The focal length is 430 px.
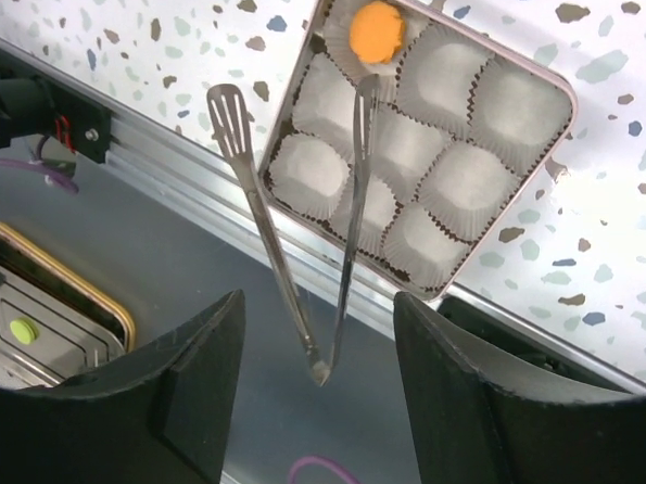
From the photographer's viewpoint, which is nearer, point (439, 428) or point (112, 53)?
point (439, 428)

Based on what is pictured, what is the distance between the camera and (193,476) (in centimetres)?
8.9

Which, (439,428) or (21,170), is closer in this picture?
(439,428)

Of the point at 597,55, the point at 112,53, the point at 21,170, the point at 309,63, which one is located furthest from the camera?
the point at 21,170

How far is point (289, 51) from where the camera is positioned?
1.189 feet

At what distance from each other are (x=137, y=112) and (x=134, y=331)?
314 mm

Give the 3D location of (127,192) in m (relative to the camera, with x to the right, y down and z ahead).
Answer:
(-0.236, -0.060, 0.515)

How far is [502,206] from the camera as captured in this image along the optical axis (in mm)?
303

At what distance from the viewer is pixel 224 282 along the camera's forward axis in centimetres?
50.2

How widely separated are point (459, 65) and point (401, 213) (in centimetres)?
11.5

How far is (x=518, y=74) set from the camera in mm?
269

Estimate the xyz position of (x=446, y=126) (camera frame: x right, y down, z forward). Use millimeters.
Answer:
(88, -82, 303)

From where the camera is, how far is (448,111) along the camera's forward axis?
0.987ft

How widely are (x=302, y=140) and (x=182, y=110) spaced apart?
0.504 feet

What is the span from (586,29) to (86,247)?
613mm

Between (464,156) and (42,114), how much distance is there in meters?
0.466

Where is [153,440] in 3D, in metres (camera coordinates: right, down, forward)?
(-0.027, 0.032, 0.068)

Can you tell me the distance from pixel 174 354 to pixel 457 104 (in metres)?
0.273

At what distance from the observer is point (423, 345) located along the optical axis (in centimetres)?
10.2

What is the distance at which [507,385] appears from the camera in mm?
64

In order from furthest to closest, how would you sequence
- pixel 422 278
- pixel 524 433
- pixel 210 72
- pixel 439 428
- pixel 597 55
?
pixel 210 72
pixel 422 278
pixel 597 55
pixel 439 428
pixel 524 433

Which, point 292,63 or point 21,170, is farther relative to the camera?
point 21,170

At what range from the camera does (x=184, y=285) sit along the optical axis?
1.754 ft
